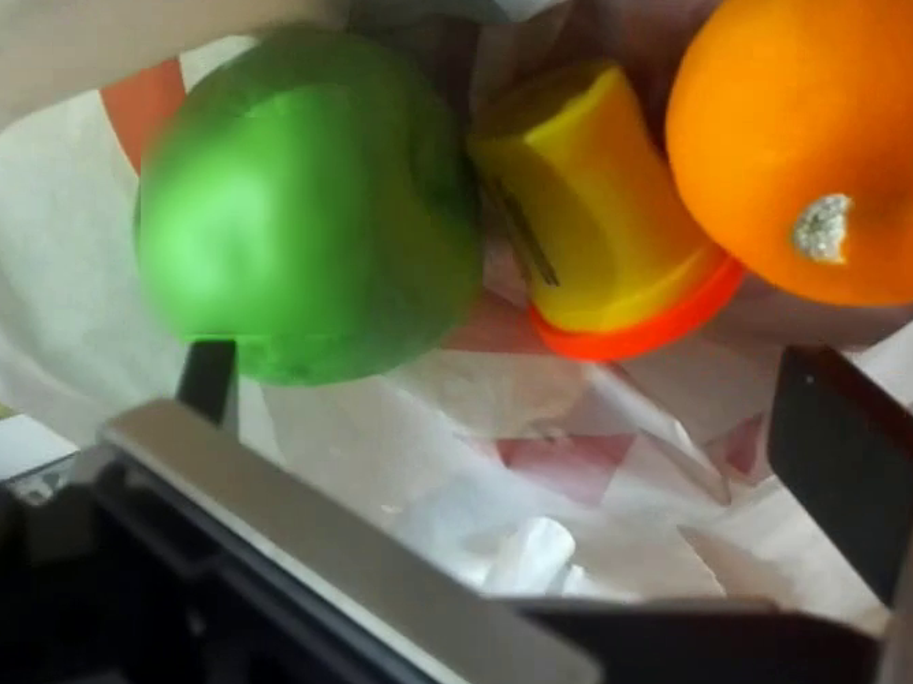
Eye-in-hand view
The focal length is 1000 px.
Q1. Looking at the picture, what's the actual width of the shiny green apple @ (309, 210)? (Unit: metres)
A1. About 0.07 m across.

Q2. Can you estimate how far the shiny green apple @ (309, 210) is from the orange @ (897, 109)? (Unit: metres)
A2. My estimate is 0.10 m.

Q3. Need depth of the orange @ (897, 109) from the camera. (Unit: metres)
A3. The camera is 0.17 m from the orange @ (897, 109).

